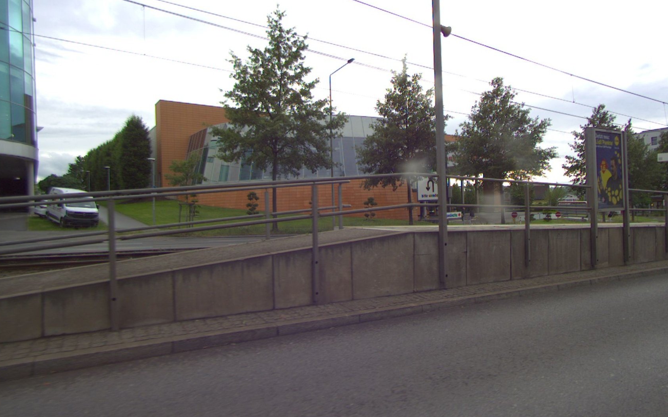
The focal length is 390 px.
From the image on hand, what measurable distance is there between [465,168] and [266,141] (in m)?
21.9

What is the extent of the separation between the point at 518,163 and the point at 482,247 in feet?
99.2

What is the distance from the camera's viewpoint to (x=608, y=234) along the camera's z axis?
30.2ft

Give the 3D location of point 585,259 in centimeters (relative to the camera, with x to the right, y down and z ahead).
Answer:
(574, 111, 881)

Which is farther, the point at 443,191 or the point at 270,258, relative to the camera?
the point at 443,191

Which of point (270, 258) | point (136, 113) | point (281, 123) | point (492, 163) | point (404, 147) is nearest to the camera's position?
point (270, 258)

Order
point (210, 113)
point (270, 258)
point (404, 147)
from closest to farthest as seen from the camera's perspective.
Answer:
point (270, 258) → point (404, 147) → point (210, 113)

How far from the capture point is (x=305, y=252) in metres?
5.32

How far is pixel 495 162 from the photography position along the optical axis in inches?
1437

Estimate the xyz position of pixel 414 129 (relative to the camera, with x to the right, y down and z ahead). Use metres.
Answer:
(6.28, -5.90, 30.22)

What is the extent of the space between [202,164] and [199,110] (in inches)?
477

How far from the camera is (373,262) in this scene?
580 cm

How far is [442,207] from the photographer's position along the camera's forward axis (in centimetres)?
641

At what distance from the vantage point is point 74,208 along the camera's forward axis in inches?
1009

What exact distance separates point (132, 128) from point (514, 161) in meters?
45.7

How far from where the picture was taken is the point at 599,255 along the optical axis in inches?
358

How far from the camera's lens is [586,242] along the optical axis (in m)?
8.81

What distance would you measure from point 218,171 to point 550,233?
4179 cm

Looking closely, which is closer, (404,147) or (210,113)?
(404,147)

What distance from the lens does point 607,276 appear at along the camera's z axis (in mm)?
8028

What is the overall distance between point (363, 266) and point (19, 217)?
32.1 m

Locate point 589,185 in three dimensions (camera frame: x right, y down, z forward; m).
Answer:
(5.72, -0.49, 8.64)
